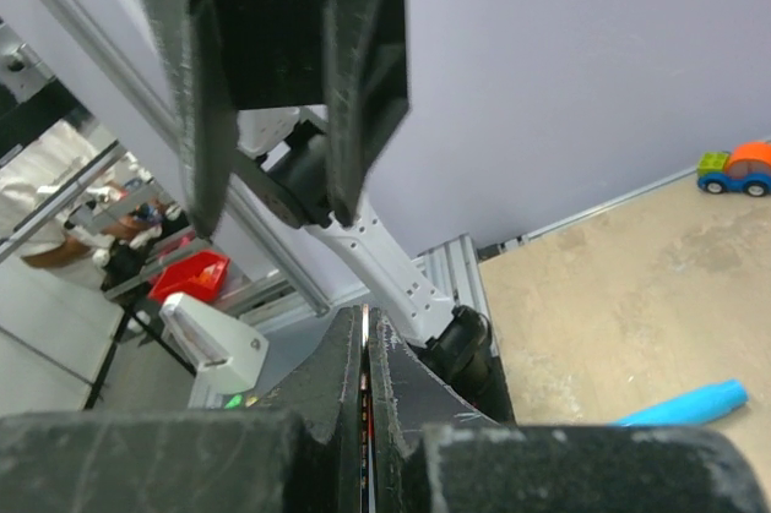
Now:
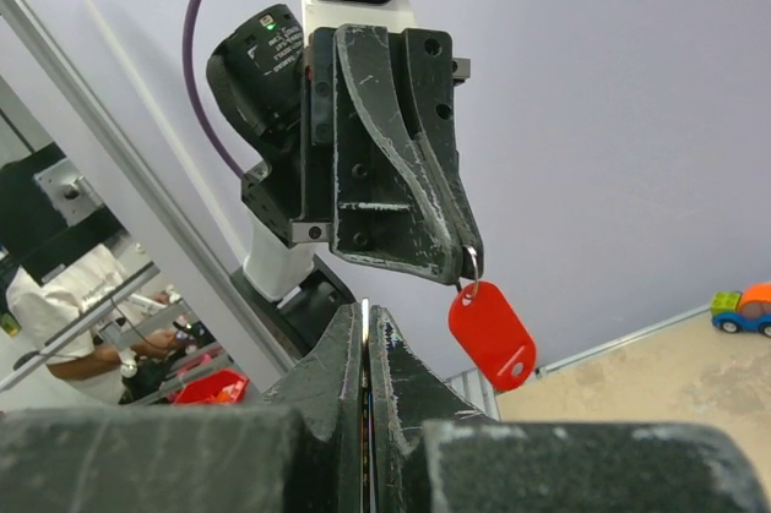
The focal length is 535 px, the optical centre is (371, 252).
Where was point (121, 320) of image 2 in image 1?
[92, 202]
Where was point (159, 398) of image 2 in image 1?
[141, 282]
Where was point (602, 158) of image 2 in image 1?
[598, 7]
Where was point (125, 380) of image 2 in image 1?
[103, 267]
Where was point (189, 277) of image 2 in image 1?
[157, 154]
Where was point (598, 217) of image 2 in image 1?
[590, 75]
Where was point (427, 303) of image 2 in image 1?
[409, 172]
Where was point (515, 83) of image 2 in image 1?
out of view
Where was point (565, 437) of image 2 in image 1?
on the gripper
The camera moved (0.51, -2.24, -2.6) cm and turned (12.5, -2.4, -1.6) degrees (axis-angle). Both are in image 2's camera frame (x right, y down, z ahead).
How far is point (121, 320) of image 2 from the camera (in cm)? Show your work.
Match in image 1: (92, 202)
Lens distortion: small
Without the rotation = (92, 202) rotated by (-12.5, 2.4, 1.6) degrees = (119, 312)
Disparity in y = 312 - 320 = -8 px, too small to triangulate
Depth: about 121.9 cm
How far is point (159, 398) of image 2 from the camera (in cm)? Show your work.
Match in image 1: (141, 282)
Lens distortion: small
Without the rotation = (141, 282) rotated by (-12.5, 2.4, 1.6) degrees = (157, 395)
Disparity in y = 395 - 398 = -3 px, too small to triangulate
Depth: about 161.6 cm
